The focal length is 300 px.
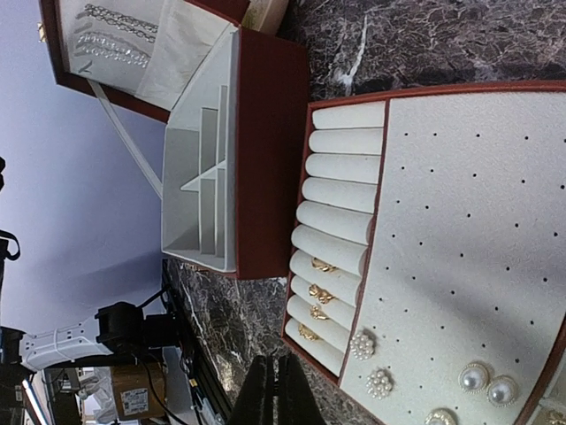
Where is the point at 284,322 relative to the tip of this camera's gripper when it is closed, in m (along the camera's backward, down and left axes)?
(-0.100, 0.021, -0.006)

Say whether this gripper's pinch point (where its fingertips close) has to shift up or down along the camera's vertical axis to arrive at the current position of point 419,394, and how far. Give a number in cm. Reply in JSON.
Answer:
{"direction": "down", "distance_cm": 2.4}

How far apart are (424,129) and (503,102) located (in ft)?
0.116

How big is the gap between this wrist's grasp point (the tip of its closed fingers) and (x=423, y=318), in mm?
61

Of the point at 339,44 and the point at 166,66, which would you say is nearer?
the point at 339,44

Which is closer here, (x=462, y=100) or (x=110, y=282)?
(x=462, y=100)

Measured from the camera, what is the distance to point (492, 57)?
0.097m

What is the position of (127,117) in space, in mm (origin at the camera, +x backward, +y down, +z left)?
(-562, -200, 308)

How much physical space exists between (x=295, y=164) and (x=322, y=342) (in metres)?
0.114

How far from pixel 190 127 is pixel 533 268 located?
37.6 cm

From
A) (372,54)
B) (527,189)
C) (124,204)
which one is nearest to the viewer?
(527,189)

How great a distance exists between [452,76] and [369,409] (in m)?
0.165

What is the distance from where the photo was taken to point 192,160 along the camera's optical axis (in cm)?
38.2

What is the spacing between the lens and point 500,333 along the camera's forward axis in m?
0.078

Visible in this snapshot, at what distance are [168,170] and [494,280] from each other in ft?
1.193

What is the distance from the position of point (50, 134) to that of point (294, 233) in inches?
23.17

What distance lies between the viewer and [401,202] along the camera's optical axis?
0.393 feet

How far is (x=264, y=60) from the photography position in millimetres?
191

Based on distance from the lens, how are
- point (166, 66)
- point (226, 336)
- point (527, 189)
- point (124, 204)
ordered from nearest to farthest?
point (527, 189), point (166, 66), point (226, 336), point (124, 204)

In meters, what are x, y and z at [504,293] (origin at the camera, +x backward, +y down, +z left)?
(-0.079, 0.027, -0.077)

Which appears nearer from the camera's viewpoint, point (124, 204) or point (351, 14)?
point (351, 14)

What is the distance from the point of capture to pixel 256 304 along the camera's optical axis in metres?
0.278

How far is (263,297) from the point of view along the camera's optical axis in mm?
266

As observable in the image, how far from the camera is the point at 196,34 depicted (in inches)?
8.68

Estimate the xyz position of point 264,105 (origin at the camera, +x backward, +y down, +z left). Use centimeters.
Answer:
(-19.0, -7.0, 0.7)

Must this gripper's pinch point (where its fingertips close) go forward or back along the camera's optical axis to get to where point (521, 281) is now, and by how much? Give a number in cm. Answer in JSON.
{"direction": "back", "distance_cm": 2.0}

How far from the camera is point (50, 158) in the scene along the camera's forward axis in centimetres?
50.2
